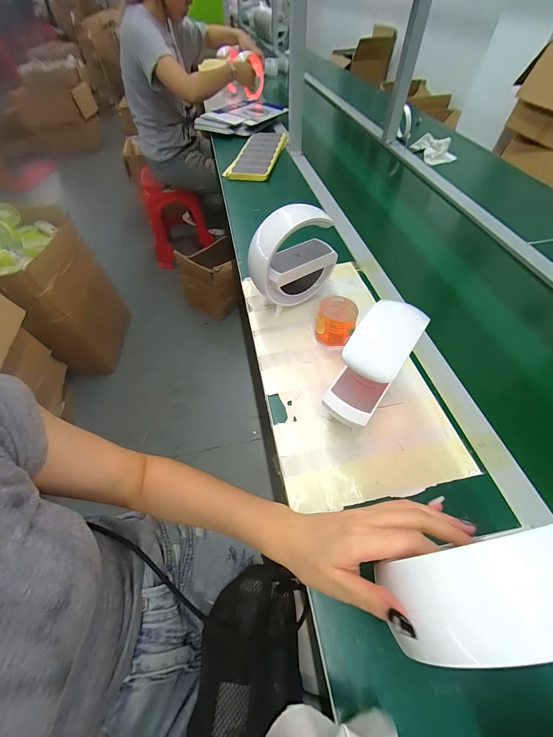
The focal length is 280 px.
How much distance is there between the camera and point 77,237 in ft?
3.65

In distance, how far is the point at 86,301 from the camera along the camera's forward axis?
44.36 inches

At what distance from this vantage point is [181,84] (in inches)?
43.51

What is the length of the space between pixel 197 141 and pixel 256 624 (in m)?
1.79

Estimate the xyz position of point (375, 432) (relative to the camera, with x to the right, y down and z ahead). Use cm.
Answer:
(13.3, 8.6, 37.6)

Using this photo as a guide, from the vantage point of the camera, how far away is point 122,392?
1.18 m

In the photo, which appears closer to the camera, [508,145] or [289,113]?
[289,113]

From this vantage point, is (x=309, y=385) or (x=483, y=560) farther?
(x=309, y=385)

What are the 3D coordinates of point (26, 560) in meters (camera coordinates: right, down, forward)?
(-0.170, 0.130, 0.190)

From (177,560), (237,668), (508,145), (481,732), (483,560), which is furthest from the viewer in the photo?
(508,145)

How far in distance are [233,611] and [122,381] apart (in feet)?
3.50

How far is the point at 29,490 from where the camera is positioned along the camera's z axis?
0.21m

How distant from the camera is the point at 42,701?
0.18 meters

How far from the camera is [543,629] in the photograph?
14.9cm

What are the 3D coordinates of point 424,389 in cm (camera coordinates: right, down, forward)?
(21.4, 3.1, 40.7)

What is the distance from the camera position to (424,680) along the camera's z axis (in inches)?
9.56

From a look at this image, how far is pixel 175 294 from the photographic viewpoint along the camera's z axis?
1.55m

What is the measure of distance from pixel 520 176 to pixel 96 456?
5.432 ft

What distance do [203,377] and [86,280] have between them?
1.976 feet

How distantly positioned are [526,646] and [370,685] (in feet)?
0.55

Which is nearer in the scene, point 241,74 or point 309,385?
point 309,385

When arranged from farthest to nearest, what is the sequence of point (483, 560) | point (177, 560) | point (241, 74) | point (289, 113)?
point (241, 74) → point (289, 113) → point (177, 560) → point (483, 560)

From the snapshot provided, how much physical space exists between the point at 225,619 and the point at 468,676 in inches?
10.41
